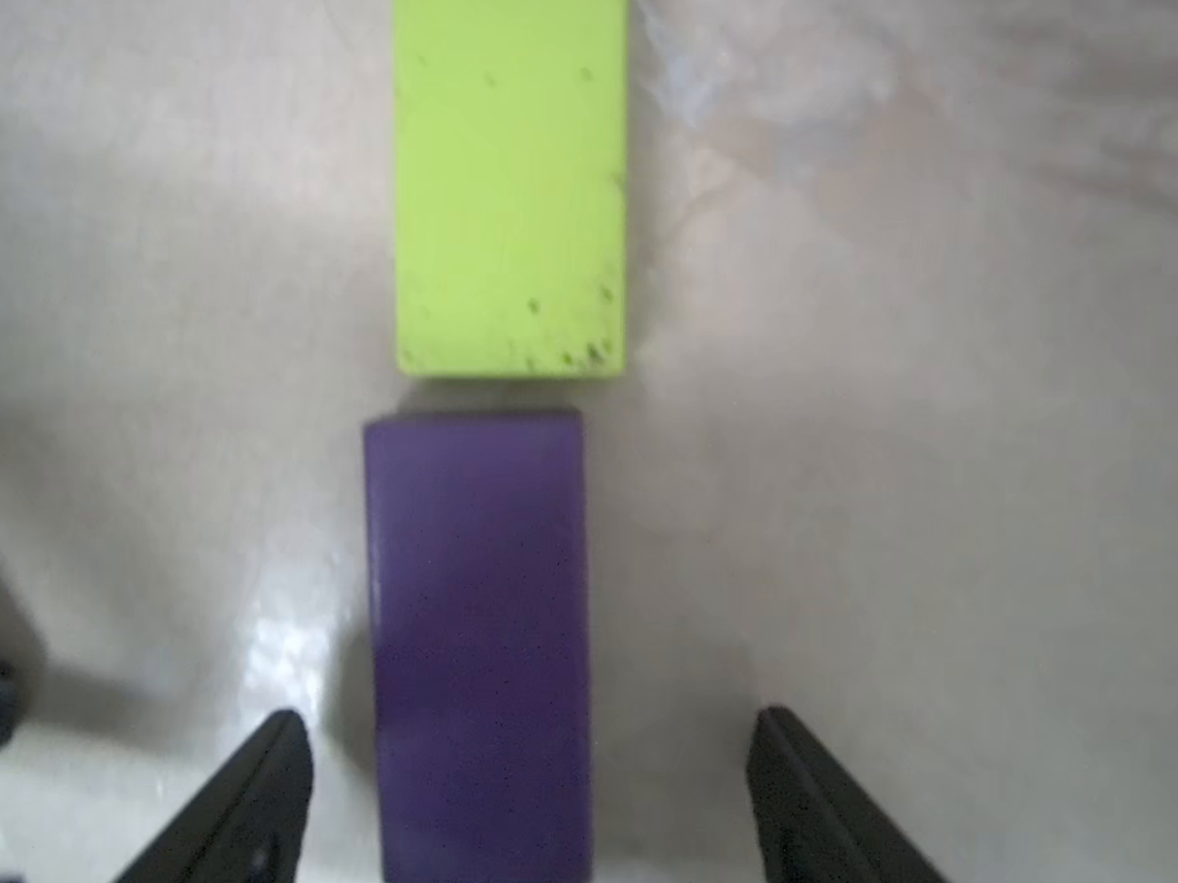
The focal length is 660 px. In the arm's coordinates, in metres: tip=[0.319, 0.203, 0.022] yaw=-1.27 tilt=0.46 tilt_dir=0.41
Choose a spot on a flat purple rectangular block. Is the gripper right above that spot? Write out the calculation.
Flat purple rectangular block: at (479, 644)
Going straight down, the gripper lands at: (533, 758)
Offset right in the image ~ -0.007 m
Offset up in the image ~ 0.018 m
Image right, in the arm's axes = (cos(yaw), sin(yaw)) = (cos(-1.27), sin(-1.27)) = (0.296, -0.955)
Image up, in the arm's axes = (-sin(yaw), cos(yaw)) = (0.955, 0.296)
Move = offset right * image right + offset up * image up = -0.007 * (0.296, -0.955) + 0.018 * (0.955, 0.296) = (0.015, 0.012) m
Goal = tip + move = (0.319, 0.203) + (0.015, 0.012) = (0.334, 0.215) m
Length of the move = sqrt(0.015**2 + 0.012**2) = 0.019 m
Lined up (within 0.02 m)? 0.019 < 0.02, so yes
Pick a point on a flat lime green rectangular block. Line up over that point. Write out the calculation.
Flat lime green rectangular block: at (513, 111)
Going straight down, the gripper lands at: (533, 758)
Offset right in the image ~ -0.002 m
Offset up in the image ~ 0.083 m
Image right, in the arm's axes = (cos(yaw), sin(yaw)) = (cos(-1.27), sin(-1.27)) = (0.296, -0.955)
Image up, in the arm's axes = (-sin(yaw), cos(yaw)) = (0.955, 0.296)
Move = offset right * image right + offset up * image up = -0.002 * (0.296, -0.955) + 0.083 * (0.955, 0.296) = (0.079, 0.026) m
Goal = tip + move = (0.319, 0.203) + (0.079, 0.026) = (0.398, 0.229) m
Length of the move = sqrt(0.079**2 + 0.026**2) = 0.083 m
Lined up before moving (within 0.02 m)? 0.083 >= 0.02, so no
